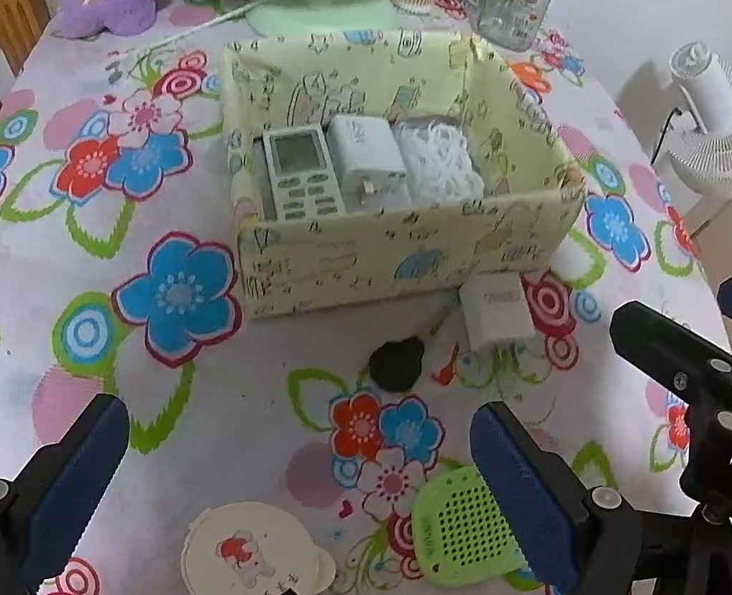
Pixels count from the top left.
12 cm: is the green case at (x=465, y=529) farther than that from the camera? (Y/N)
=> Y
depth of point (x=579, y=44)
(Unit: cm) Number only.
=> 62.5
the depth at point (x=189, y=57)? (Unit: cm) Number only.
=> 36.9
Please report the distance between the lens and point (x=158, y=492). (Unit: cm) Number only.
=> 21.4
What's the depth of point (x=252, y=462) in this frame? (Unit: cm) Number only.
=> 23.2
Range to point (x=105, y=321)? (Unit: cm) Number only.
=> 24.7
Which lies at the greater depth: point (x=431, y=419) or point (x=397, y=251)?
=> point (x=431, y=419)
